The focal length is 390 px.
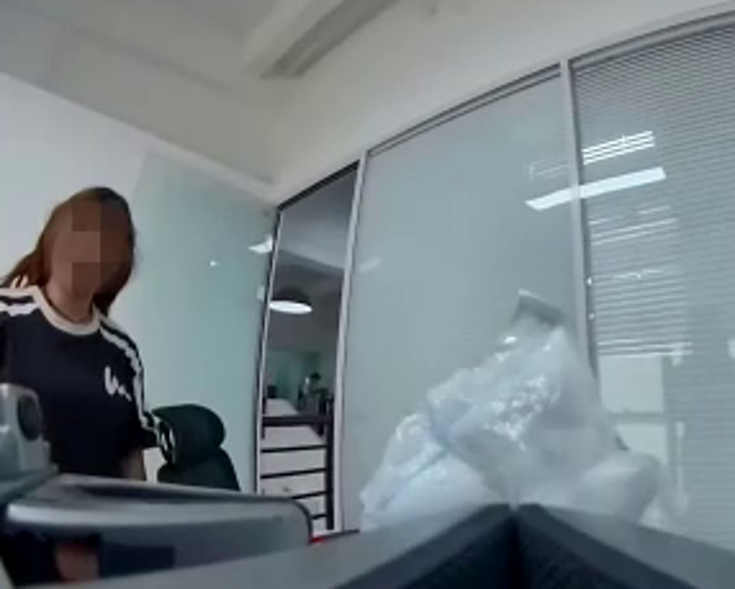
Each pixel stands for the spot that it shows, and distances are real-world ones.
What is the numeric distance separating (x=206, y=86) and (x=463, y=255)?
2378 millimetres

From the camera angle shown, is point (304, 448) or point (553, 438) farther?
point (304, 448)

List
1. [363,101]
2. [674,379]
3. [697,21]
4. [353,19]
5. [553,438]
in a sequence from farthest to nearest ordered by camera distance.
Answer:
[353,19], [363,101], [697,21], [674,379], [553,438]

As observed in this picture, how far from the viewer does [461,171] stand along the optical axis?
4.892 feet

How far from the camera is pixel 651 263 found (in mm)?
853

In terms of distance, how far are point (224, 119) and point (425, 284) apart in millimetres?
2103

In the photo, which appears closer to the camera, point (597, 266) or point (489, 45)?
point (597, 266)

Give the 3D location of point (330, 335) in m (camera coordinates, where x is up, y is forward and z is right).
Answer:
(-0.253, 2.485, -0.234)

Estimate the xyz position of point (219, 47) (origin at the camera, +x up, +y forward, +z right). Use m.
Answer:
(1.788, 2.740, -1.194)

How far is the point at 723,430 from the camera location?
622 millimetres

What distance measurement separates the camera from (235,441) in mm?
2303

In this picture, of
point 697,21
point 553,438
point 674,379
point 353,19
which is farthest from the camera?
point 353,19

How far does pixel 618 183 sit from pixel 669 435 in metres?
0.76

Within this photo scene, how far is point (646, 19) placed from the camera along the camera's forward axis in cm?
99.4

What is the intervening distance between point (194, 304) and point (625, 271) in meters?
2.22

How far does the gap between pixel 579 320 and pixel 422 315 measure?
2.052ft

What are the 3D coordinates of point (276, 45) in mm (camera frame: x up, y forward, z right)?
(1746, 2640, -742)

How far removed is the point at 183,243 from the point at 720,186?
2554 millimetres

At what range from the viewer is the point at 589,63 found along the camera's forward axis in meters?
1.14

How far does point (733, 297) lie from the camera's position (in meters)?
0.66

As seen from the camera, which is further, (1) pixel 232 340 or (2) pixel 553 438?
(1) pixel 232 340

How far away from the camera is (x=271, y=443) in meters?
2.66

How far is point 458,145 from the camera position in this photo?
1.54 meters
